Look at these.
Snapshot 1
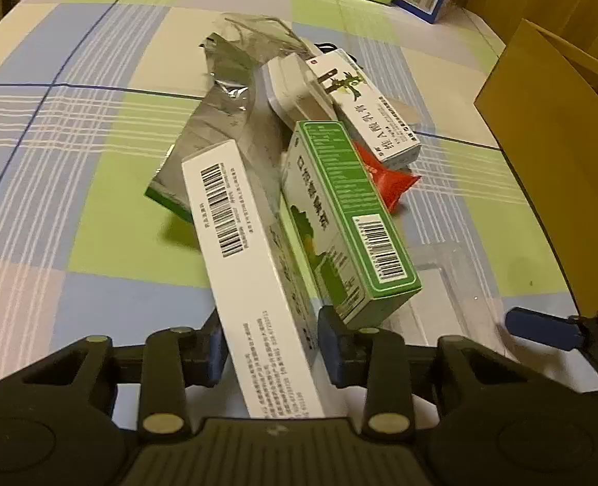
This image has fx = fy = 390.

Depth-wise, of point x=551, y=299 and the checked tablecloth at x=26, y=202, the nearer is the checked tablecloth at x=26, y=202.
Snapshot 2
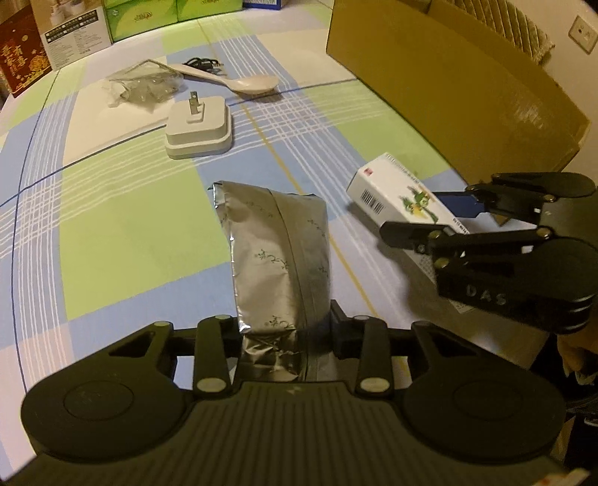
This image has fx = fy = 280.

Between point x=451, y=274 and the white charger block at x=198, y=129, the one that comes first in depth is point x=451, y=274.
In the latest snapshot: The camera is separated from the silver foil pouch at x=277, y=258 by 121 mm.
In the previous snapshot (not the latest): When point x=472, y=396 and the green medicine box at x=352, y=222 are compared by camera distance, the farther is the green medicine box at x=352, y=222.
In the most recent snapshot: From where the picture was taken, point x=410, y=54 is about 231 mm away.
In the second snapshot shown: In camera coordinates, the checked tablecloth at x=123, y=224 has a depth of 200 mm.
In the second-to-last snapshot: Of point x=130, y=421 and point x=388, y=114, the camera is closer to point x=130, y=421.
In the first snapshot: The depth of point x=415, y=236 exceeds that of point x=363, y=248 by 92 mm.
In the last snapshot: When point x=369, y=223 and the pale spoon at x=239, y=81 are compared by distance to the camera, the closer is point x=369, y=223.
